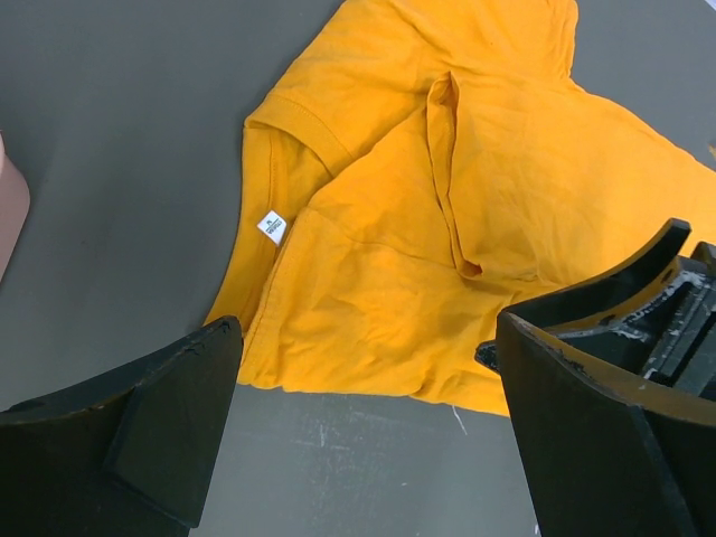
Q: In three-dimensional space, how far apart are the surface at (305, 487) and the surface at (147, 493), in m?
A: The distance is about 0.216 m.
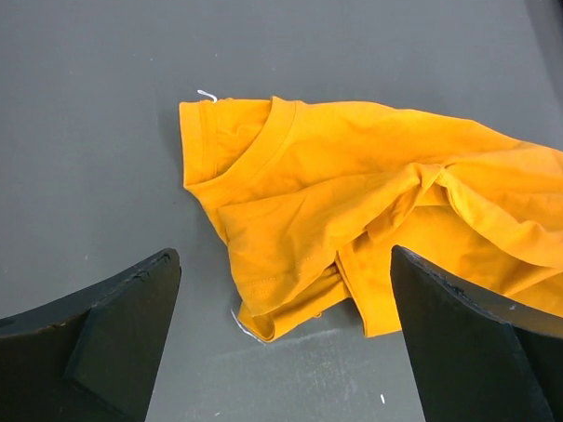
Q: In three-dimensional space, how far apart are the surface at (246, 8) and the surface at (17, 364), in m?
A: The distance is about 0.369 m.
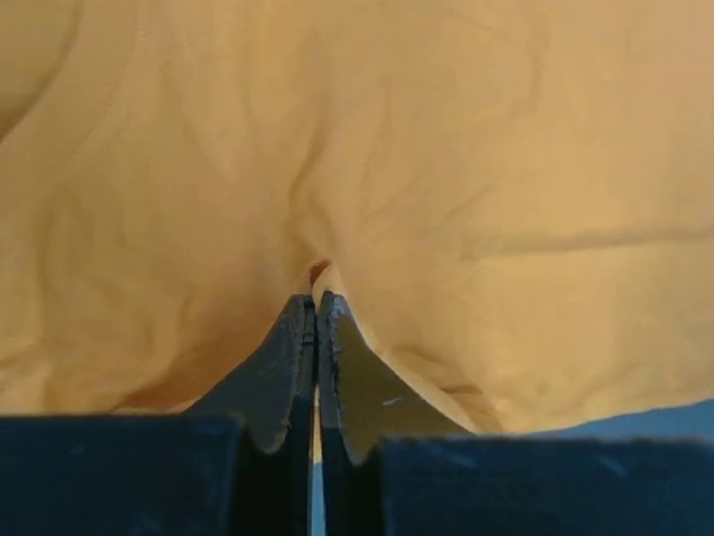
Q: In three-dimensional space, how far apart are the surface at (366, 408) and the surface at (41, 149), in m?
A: The distance is about 0.177 m.
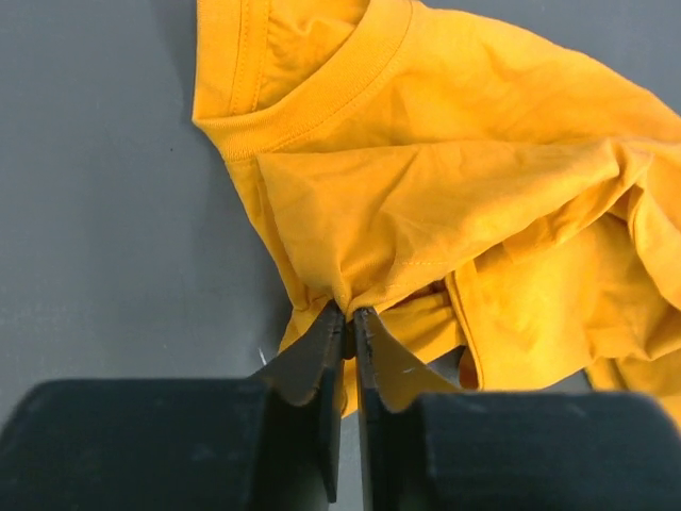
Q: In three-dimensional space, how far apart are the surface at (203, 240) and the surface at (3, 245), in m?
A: The distance is about 0.072 m.
